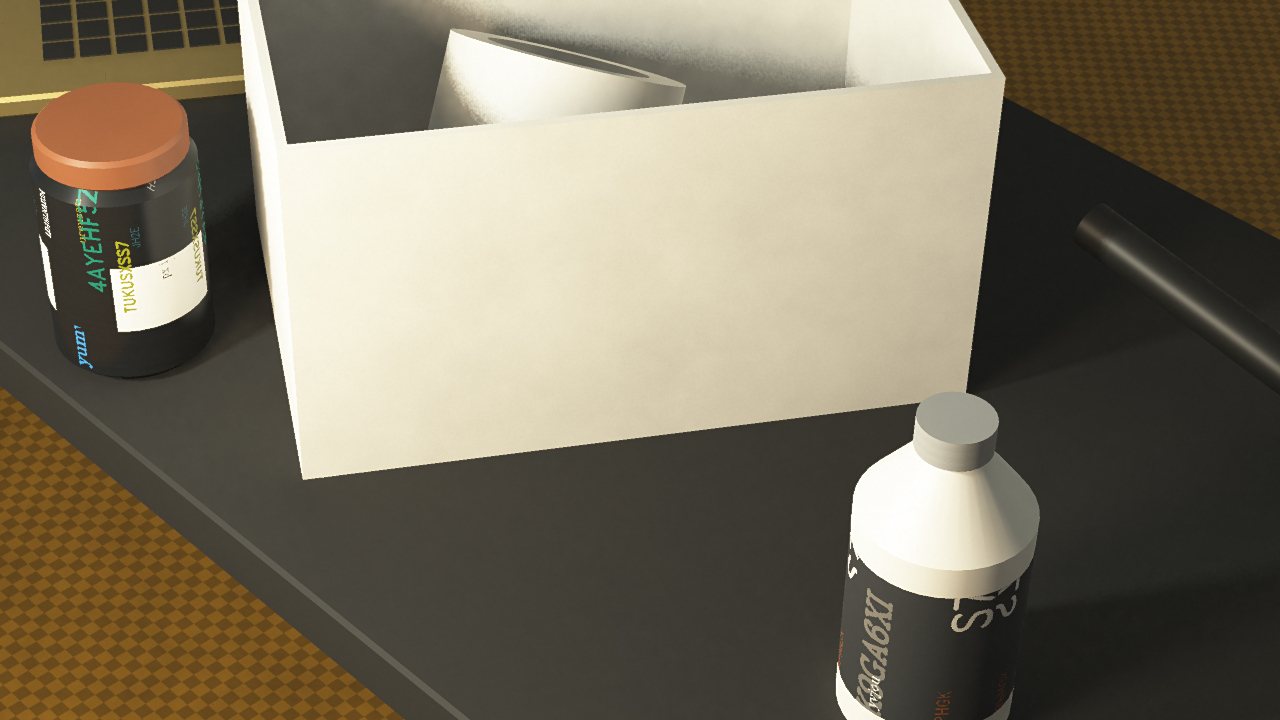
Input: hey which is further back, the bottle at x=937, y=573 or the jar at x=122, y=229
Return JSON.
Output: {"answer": "jar"}
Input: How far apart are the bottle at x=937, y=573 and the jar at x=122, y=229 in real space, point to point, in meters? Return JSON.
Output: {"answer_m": 0.397}
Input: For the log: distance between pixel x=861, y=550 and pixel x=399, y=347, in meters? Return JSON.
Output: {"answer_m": 0.235}
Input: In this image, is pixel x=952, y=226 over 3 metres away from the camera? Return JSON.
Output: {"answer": false}
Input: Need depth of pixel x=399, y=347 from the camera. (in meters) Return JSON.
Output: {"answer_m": 1.090}
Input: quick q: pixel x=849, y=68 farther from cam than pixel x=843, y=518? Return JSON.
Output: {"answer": true}
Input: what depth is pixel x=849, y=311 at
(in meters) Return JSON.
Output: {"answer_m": 1.131}
